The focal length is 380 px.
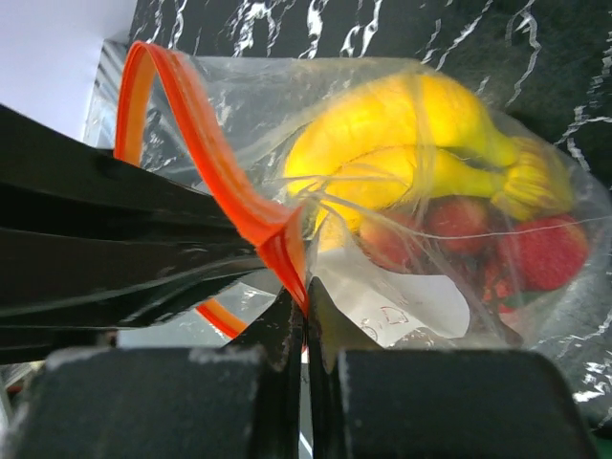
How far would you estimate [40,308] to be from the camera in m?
0.091

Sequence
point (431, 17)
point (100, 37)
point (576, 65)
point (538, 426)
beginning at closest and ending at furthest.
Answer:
point (538, 426) < point (576, 65) < point (431, 17) < point (100, 37)

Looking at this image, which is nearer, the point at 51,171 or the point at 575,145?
the point at 51,171

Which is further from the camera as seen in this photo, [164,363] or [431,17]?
[431,17]

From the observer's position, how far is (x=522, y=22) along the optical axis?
24.1 cm

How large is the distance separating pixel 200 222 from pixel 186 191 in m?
0.012

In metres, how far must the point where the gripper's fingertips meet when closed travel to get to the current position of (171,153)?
0.397

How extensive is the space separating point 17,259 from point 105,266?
0.068 feet

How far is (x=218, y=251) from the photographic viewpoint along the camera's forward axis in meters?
0.131

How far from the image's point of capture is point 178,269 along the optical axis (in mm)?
120

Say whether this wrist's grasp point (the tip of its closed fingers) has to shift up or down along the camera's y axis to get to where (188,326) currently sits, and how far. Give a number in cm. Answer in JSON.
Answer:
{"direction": "down", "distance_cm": 11.6}

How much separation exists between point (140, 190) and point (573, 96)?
0.254 meters

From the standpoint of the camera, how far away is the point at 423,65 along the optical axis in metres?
0.279

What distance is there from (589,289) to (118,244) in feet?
0.881

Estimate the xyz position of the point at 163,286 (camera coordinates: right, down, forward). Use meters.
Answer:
(-0.048, 0.018, 0.124)

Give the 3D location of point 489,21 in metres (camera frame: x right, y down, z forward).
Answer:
(0.123, -0.145, 0.253)

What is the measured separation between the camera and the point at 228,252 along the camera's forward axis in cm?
13.2

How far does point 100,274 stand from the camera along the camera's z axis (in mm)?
103

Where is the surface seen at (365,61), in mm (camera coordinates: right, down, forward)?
(46, -141, 305)

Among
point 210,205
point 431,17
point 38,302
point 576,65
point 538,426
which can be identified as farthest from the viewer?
point 431,17

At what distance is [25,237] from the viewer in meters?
0.093

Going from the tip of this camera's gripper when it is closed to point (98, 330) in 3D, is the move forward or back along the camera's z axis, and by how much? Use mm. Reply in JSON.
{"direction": "back", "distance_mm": 24}

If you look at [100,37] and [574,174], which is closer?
[574,174]

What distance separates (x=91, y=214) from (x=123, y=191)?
0.014 metres

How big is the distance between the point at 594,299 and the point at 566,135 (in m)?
0.106

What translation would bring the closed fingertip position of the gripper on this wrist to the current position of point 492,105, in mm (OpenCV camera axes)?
(129, -108, 109)

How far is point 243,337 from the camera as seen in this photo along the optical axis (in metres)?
0.085
